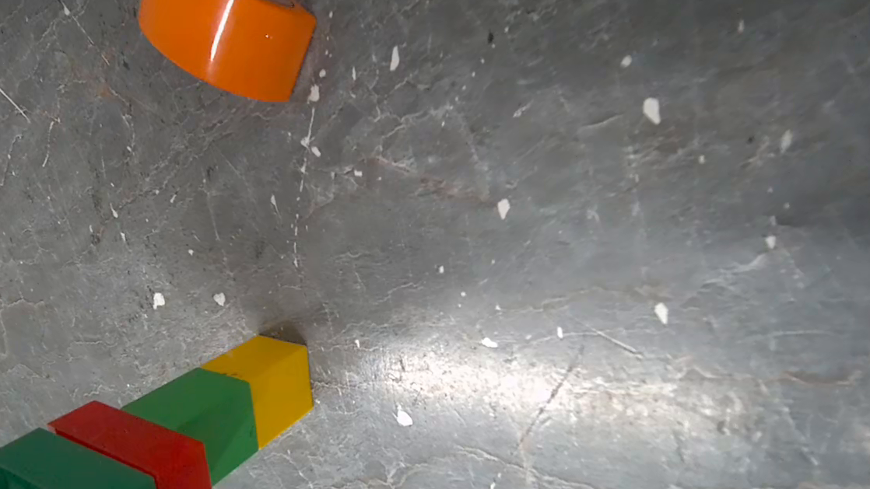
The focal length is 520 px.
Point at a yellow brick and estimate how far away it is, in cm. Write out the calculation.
Pixel: (271, 365)
Edge pixels: (244, 344), (298, 419)
Apparent size = √((298 - 244)² + (419 - 344)²) = 92 px
Real size ≈ 4.1 cm
Distance = focal length · real size / apparent size = 520 · 4.1 / 92 = 23.2 cm
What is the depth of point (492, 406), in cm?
20.7
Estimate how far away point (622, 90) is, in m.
0.152
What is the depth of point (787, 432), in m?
0.158
